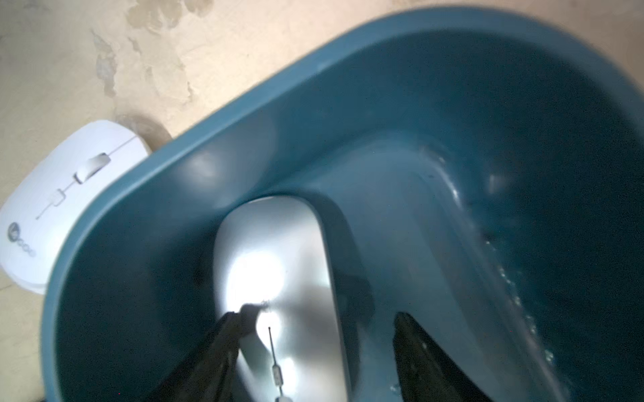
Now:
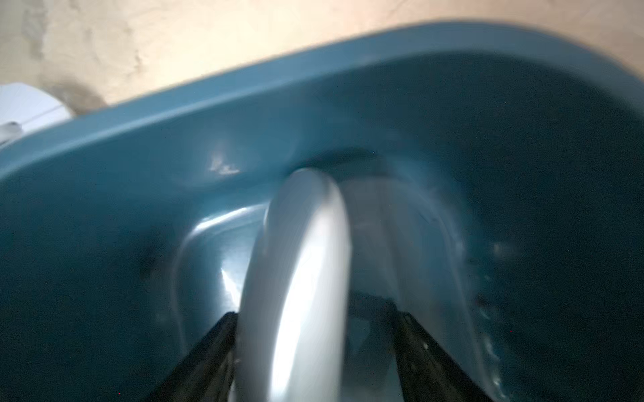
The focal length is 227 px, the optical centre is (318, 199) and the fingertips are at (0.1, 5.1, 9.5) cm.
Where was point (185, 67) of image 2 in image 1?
[229, 94]
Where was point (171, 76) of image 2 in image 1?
[217, 102]
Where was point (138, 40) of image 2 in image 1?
[189, 73]
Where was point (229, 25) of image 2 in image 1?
[265, 54]
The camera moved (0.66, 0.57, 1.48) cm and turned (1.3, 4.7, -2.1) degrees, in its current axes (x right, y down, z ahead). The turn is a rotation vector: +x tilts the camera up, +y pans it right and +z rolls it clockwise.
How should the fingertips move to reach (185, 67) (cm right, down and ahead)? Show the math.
In image 1: (229, 94)
Lens distortion: small
Without the rotation = (229, 94) rotated by (-1.3, -4.7, 2.1) degrees = (212, 93)
Shift in x = 212 - 185 = 27 px
Pixels from centre = 212 - 318 = -106 px
Depth = (focal length · move right - pixels from centre · move ahead) / shift = (227 · 0.66 - (-106) · 1.48) / 27 = (149.82 - (-156.88)) / 27 = 306.7 / 27 = 11.4 cm
Right of the camera ≈ -6.7 cm
Down from the camera ≈ -6.2 cm
Offset = (right, down, depth) - fingertips = (-6.7, -6.2, 11.4) - (0.1, 5.1, 9.5) = (-6.8, -11.3, 1.9) cm
Would closing now pinch that exact spot? no
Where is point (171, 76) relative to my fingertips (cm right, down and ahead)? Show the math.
In image 1: (217, 102)
Lens distortion: small
Without the rotation = (217, 102) rotated by (-1.3, -4.7, 2.1) degrees = (199, 100)
Shift in x = 199 - 171 = 28 px
Pixels from centre = 199 - 318 = -119 px
Depth = (focal length · move right - pixels from centre · move ahead) / shift = (227 · 0.66 - (-119) · 1.48) / 28 = (149.82 - (-176.12)) / 28 = 325.94 / 28 = 11.6 cm
Right of the camera ≈ -7.5 cm
Down from the camera ≈ -5.9 cm
Offset = (right, down, depth) - fingertips = (-7.5, -5.9, 11.6) - (0.1, 5.1, 9.5) = (-7.6, -11.0, 2.1) cm
Would closing now pinch that exact spot? no
